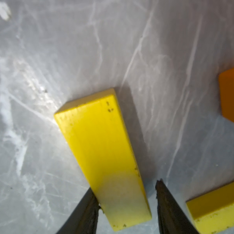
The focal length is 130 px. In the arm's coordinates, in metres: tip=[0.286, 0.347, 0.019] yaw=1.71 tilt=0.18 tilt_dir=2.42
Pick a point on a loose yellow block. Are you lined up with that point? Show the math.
Loose yellow block: at (99, 145)
Where the gripper would land: (129, 189)
Error right in the image ≈ -0.017 m
Error up in the image ≈ 0.043 m
Image right, in the arm's axes = (cos(yaw), sin(yaw)) = (cos(1.71), sin(1.71)) = (-0.139, 0.990)
Image up, in the arm's axes = (-sin(yaw), cos(yaw)) = (-0.990, -0.139)
Move = error right * image right + error up * image up = -0.017 * (-0.139, 0.990) + 0.043 * (-0.990, -0.139) = (-0.040, -0.023) m
Goal = tip + move = (0.286, 0.347) + (-0.040, -0.023) = (0.246, 0.324) m
Distance to move = sqrt((-0.040)^2 + (-0.023)^2) = 0.046 m
Lined up (within 0.02 m)? 0.046 >= 0.02, so no
